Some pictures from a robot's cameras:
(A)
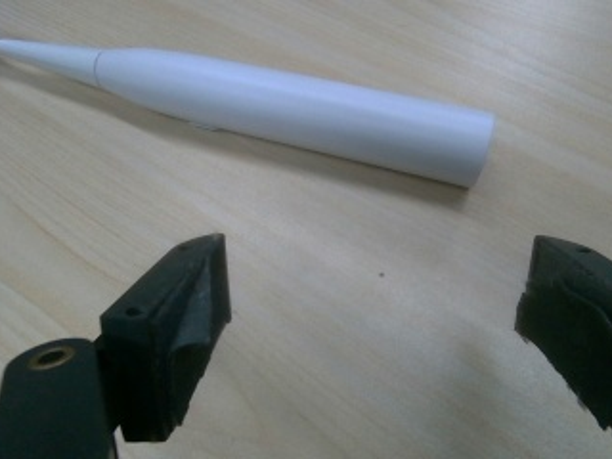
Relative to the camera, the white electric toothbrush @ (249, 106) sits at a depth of 150 millimetres.
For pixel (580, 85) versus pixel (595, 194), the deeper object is pixel (580, 85).
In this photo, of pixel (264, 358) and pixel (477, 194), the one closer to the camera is pixel (264, 358).
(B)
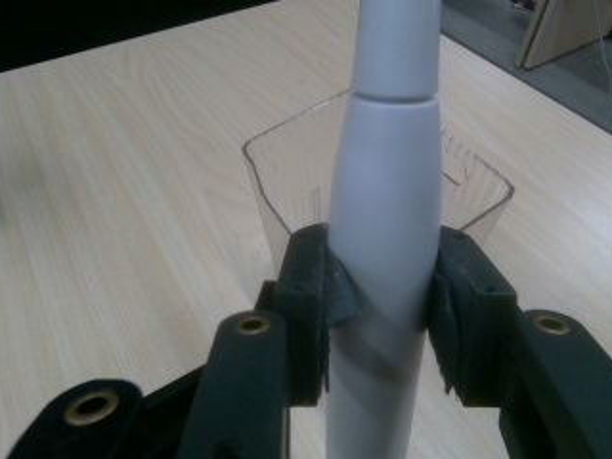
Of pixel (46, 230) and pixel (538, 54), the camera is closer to pixel (46, 230).
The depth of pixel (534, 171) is 351 millimetres.
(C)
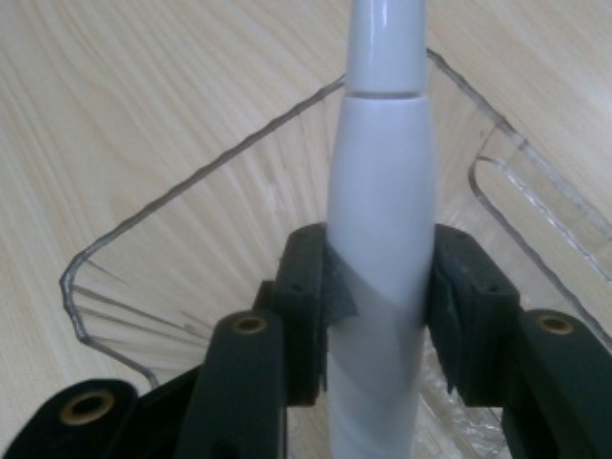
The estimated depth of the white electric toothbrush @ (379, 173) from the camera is 79 millimetres.
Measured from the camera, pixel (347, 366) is 96 millimetres away.
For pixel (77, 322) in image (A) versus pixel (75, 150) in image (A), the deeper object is pixel (75, 150) in image (A).
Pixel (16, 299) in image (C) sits 201 millimetres from the camera.
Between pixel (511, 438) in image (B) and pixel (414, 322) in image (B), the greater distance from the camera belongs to pixel (414, 322) in image (B).
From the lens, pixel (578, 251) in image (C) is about 185 millimetres away.
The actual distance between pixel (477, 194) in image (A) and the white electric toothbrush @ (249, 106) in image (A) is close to 90 millimetres.
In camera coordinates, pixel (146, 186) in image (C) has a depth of 217 millimetres.
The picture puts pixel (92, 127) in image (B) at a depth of 409 millimetres.
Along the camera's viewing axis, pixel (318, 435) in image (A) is 119 millimetres out.
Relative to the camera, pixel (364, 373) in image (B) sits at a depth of 95 millimetres.
